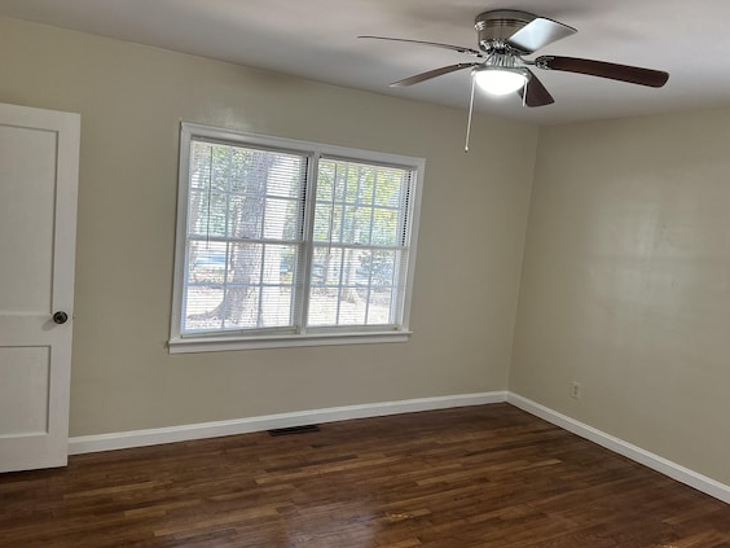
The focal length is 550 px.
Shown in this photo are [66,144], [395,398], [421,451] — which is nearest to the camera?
[66,144]

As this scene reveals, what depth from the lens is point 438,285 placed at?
4600 millimetres

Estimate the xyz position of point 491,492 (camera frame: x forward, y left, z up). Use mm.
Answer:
(3307, -755, -1309)

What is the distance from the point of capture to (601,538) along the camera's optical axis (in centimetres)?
291

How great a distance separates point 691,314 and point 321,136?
2.79 metres

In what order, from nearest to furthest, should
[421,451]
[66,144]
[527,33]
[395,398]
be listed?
[527,33] → [66,144] → [421,451] → [395,398]

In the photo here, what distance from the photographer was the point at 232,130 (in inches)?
140

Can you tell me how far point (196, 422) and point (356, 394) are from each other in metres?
1.25

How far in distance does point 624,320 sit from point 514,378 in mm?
1234

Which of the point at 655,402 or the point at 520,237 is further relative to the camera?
the point at 520,237

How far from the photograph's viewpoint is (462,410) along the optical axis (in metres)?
4.78

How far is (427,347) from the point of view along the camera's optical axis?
15.2ft

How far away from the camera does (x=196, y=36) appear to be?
299 cm

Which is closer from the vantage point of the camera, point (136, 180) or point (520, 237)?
point (136, 180)

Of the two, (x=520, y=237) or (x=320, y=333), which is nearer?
(x=320, y=333)

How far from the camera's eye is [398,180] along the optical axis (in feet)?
14.2

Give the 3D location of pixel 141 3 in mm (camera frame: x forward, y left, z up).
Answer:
(2533, 1033, 1252)

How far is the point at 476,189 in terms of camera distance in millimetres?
4655

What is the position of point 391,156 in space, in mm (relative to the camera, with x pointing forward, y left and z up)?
(4186, -202, 897)

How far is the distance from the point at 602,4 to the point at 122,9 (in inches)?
85.4

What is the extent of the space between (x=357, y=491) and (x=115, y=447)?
5.12 ft

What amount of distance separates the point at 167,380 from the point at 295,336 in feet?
3.01

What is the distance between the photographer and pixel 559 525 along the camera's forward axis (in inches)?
118
